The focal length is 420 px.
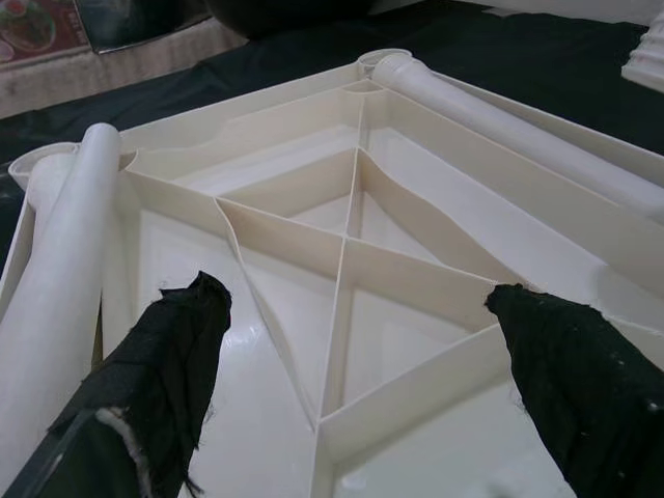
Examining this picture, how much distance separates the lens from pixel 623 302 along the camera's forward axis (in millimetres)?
194

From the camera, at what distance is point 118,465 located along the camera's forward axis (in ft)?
0.192

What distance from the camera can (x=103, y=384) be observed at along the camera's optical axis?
0.061 metres

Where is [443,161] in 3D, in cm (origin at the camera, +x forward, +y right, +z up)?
(30.4, 7.8, 6.4)

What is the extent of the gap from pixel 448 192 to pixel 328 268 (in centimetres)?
10.1

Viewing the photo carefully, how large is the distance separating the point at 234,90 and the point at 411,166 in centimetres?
28.9

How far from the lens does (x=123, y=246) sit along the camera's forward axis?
0.245 meters

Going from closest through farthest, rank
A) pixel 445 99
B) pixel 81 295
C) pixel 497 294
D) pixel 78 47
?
1. pixel 497 294
2. pixel 81 295
3. pixel 445 99
4. pixel 78 47

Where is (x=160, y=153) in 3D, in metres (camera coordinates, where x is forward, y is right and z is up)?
(0.349, -0.145, 0.080)

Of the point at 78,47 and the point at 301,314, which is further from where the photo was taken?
the point at 78,47

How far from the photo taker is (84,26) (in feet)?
2.627

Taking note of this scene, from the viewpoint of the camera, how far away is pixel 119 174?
0.292 metres

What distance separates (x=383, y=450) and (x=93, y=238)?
0.173 m

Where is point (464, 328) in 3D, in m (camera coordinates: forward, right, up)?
(0.194, 0.060, -0.036)

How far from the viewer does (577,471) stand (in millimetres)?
71

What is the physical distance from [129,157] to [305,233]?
0.603 feet

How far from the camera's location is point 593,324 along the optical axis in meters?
0.074

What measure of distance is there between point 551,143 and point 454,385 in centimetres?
17.3

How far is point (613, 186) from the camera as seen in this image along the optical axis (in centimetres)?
22.4

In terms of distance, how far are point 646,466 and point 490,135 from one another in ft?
0.843

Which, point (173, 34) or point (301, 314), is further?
point (173, 34)

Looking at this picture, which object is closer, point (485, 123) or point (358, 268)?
point (358, 268)

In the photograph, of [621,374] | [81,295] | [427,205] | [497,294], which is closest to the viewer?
[621,374]
